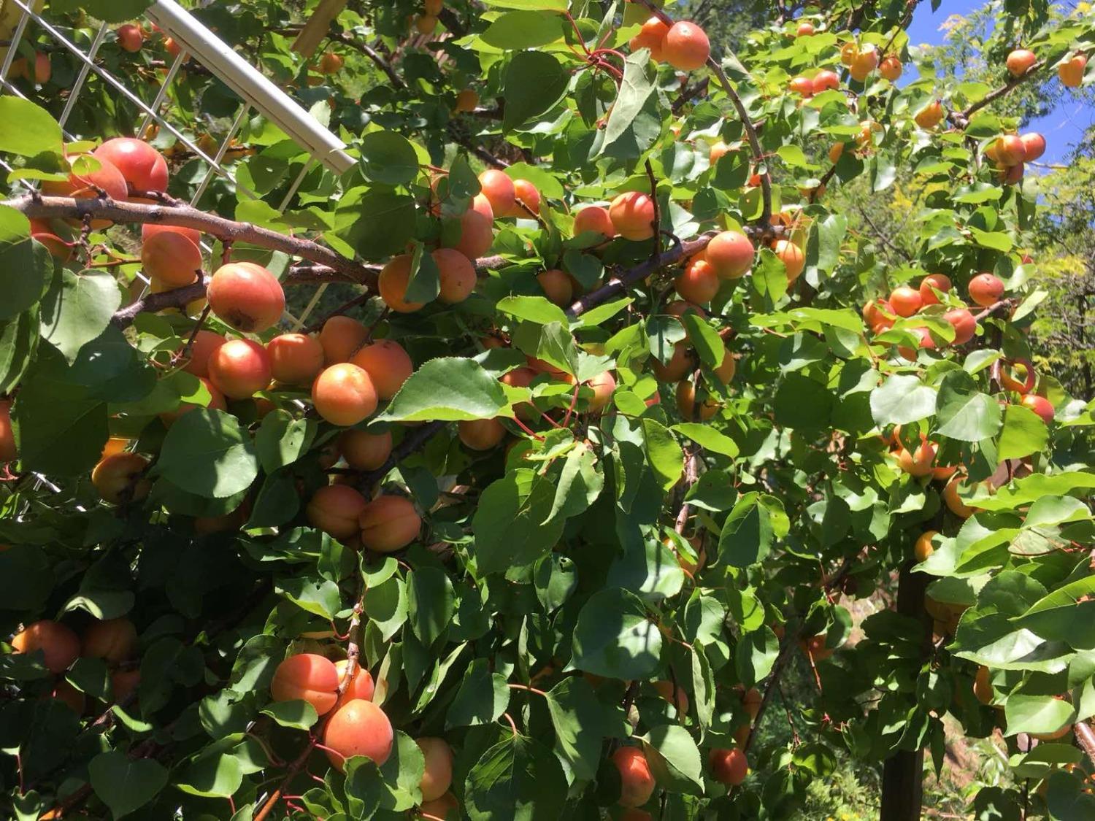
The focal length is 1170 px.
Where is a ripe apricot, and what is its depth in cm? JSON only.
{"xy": [247, 297], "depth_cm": 74.4}
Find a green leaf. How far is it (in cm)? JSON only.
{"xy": [448, 393], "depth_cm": 70.9}
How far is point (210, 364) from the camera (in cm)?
77.1
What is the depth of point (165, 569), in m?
0.772
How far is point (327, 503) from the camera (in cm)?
78.4
